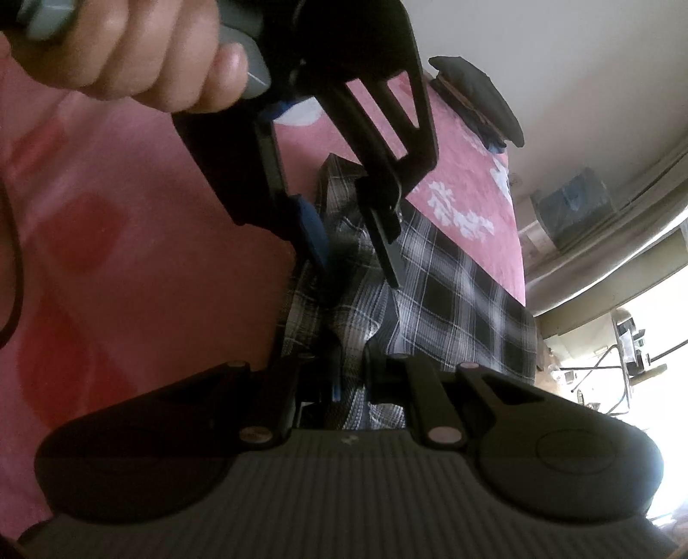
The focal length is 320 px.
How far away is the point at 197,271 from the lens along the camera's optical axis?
0.494 ft

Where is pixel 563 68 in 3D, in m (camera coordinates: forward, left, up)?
(1.045, -1.025, 0.961)

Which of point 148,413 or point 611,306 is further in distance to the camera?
point 611,306

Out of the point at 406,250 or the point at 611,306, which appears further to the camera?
the point at 611,306

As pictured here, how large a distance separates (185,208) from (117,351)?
87 millimetres

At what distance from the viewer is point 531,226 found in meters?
1.406

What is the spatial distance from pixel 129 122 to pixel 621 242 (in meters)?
1.718

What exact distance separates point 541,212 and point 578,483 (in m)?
1.712

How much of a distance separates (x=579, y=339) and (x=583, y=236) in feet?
2.099

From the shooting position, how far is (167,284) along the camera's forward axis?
138 mm

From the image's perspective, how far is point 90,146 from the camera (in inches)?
5.29

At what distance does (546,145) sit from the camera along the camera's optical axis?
1.332 metres

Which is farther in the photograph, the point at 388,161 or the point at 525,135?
the point at 525,135

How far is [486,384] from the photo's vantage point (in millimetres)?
74

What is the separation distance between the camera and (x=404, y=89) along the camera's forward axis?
514 millimetres

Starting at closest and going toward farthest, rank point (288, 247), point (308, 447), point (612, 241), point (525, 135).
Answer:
1. point (308, 447)
2. point (288, 247)
3. point (612, 241)
4. point (525, 135)

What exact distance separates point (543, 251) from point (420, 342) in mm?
1568

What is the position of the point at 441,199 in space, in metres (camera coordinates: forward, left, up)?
(0.342, -0.103, 0.078)

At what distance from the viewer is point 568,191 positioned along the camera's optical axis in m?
1.310

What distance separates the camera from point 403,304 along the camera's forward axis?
20.9 cm

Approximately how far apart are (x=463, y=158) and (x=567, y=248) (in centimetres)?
126.8

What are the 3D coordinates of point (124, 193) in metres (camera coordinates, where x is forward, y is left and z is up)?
(0.140, 0.123, 0.042)

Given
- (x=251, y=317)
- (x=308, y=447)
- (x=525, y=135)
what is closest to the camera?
(x=308, y=447)
